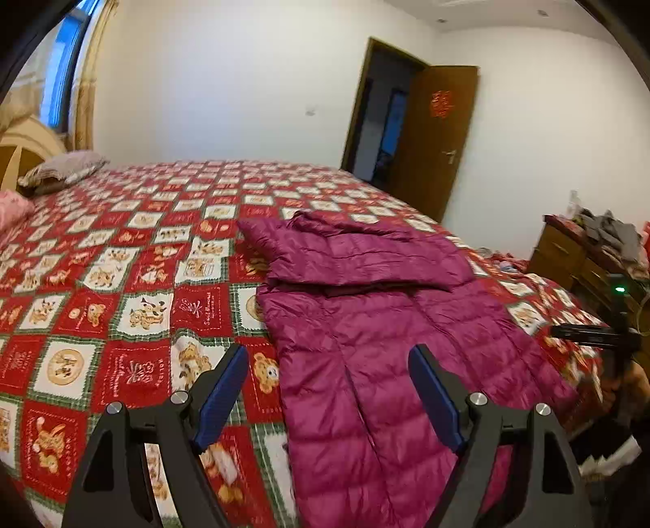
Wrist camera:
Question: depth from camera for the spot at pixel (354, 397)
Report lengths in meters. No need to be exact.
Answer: The camera is 0.21 meters from the spot at pixel (354, 397).

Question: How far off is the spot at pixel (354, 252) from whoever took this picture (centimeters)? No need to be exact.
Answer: I'd say 38 centimeters.

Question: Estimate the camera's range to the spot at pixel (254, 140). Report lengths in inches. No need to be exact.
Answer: I'd estimate 74 inches.

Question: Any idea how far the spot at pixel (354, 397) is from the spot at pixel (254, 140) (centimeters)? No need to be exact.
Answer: Close to 224 centimeters.

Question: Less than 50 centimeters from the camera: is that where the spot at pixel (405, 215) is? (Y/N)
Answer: N

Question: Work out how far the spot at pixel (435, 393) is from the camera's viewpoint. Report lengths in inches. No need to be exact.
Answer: Around 3 inches.

